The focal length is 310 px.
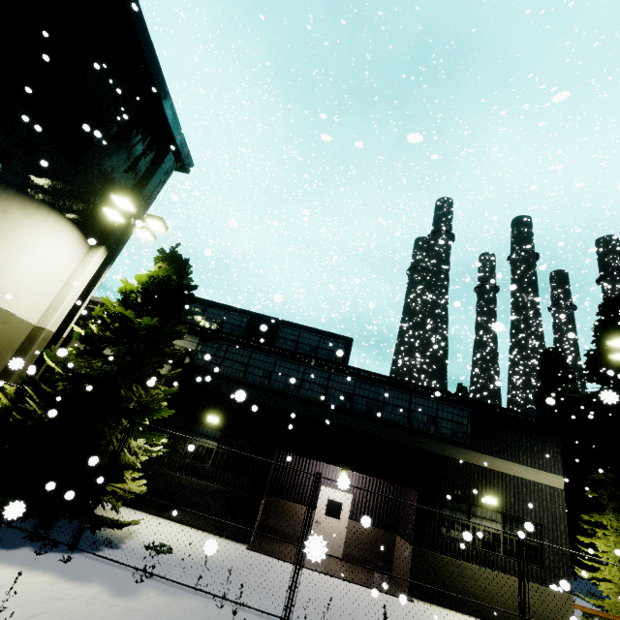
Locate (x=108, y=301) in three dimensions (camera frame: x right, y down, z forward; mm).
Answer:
(-6819, -279, 10516)

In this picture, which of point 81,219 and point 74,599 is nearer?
point 74,599

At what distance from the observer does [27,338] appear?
1102cm

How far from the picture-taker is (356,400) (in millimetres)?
14242

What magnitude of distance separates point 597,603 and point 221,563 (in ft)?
53.9

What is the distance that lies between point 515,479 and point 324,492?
820 cm

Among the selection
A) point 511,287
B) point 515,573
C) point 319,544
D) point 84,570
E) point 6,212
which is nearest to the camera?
point 319,544

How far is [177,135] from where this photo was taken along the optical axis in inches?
587

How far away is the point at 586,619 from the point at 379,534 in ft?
31.6

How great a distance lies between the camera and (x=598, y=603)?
13414mm

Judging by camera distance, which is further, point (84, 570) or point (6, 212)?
point (6, 212)

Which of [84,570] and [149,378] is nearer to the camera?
[84,570]

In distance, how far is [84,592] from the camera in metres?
6.01

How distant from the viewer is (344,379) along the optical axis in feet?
48.0

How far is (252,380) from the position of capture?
14.4 meters

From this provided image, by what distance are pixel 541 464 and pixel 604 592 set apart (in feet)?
20.3

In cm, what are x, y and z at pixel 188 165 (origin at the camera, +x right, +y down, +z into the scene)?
(-644, -767, 1642)

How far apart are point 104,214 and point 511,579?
21.5 metres

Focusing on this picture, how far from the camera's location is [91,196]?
40.1 feet

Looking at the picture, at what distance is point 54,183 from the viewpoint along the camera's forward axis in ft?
34.9

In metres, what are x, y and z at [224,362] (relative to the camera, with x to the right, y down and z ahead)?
(-4.06, 2.50, 14.70)

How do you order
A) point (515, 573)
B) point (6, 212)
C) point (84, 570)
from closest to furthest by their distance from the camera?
point (84, 570) → point (6, 212) → point (515, 573)

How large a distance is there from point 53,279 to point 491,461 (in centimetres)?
1899
